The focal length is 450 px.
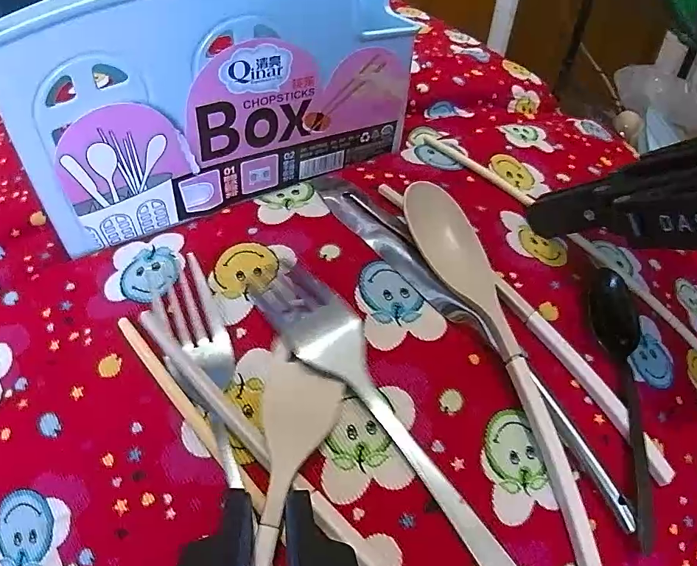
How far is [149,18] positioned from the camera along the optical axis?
0.128 m

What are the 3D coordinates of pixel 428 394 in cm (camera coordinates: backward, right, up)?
(-15.1, 2.8, -3.7)

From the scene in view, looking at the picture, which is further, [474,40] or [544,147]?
[474,40]

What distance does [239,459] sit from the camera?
5.10 inches

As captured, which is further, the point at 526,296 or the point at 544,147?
the point at 544,147

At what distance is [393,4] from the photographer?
0.442m

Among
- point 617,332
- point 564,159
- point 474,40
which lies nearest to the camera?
point 617,332

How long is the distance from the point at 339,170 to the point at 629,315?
15.3 centimetres

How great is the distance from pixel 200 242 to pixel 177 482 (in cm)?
10.0

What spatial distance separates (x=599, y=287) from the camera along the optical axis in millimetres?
177

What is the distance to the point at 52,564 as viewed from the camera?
0.326 feet

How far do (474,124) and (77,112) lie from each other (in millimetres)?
232

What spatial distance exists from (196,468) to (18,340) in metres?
0.096

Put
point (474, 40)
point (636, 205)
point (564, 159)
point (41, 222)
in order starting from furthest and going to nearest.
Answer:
point (474, 40) → point (564, 159) → point (41, 222) → point (636, 205)

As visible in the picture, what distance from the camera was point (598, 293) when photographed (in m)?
0.176

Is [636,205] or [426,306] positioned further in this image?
[426,306]

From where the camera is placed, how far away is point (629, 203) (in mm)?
141

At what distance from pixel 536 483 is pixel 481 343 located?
55 mm

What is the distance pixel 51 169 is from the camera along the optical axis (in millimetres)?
147

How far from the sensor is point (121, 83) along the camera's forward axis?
5.50 inches

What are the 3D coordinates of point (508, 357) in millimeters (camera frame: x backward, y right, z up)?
(-150, 56, -23)

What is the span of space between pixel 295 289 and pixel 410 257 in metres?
0.049

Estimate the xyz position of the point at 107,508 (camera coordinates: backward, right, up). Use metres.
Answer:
(-0.115, -0.075, -0.068)
